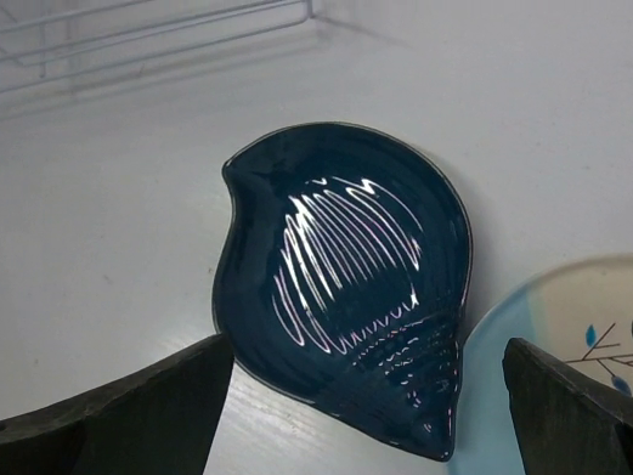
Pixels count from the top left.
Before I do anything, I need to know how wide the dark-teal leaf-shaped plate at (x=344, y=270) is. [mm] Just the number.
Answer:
146
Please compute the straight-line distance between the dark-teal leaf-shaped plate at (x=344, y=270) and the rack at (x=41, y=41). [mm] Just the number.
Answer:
308
